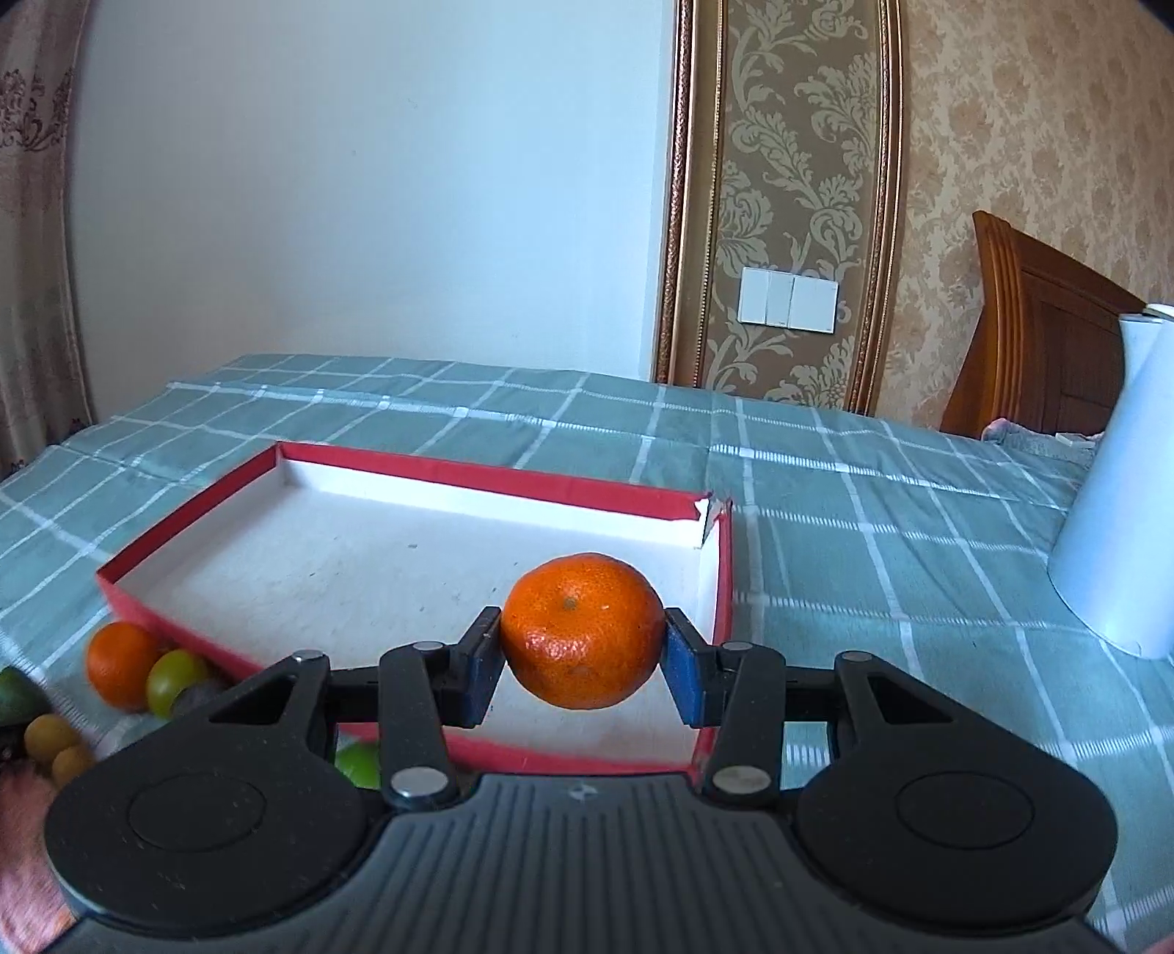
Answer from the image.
From the viewpoint of someone looking out from the camera, is the green fruit seen at [177, 671] on their right or left?
left

Between the small orange seen at [585, 617] and the green fruit seen at [177, 671], which would min() with key set to pixel x return, the small orange seen at [585, 617] or the green fruit seen at [177, 671]?
the green fruit

